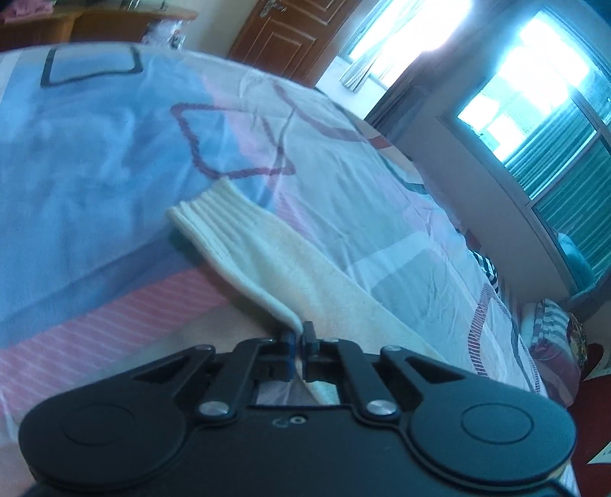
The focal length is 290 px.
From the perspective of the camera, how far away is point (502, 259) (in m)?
1.575

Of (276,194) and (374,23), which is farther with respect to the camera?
(374,23)

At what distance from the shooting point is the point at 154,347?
111mm

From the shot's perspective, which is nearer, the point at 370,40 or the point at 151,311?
the point at 151,311

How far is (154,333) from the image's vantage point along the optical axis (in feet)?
0.376

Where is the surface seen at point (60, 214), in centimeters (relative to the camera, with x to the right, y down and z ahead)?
(-12.5, -2.3, 10.8)

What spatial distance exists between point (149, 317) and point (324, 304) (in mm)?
104

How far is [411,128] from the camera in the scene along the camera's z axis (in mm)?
1749

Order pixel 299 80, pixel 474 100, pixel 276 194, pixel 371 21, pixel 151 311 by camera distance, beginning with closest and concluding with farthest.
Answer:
pixel 151 311, pixel 276 194, pixel 474 100, pixel 299 80, pixel 371 21

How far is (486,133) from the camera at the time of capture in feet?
5.461

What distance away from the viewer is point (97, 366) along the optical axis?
3.51 inches

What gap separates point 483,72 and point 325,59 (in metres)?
1.368

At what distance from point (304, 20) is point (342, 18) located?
38.1 centimetres

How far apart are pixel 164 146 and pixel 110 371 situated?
0.507 feet

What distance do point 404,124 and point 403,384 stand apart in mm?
2042

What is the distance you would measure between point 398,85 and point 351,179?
1.833m

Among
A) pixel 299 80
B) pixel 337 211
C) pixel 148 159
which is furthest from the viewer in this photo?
pixel 299 80

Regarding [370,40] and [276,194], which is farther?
[370,40]

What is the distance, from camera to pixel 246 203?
0.185 m

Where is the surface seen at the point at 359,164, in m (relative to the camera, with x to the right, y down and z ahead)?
(0.081, -0.125, 0.358)

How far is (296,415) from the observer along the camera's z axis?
0.058 metres

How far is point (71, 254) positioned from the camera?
105 mm

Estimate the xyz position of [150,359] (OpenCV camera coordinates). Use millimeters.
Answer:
(-65, 44, 106)
